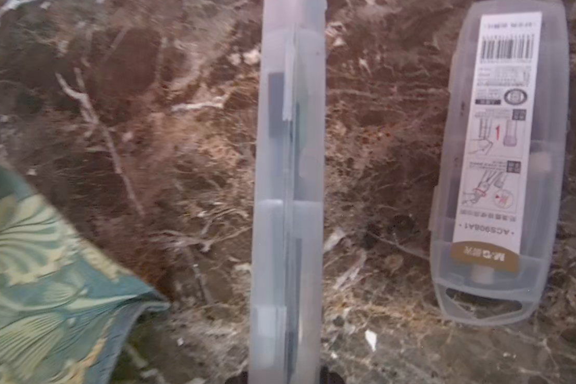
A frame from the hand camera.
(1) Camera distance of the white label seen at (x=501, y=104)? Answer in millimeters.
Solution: roughly 155 millimeters
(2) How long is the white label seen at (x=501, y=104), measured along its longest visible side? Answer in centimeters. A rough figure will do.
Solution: roughly 11 centimeters
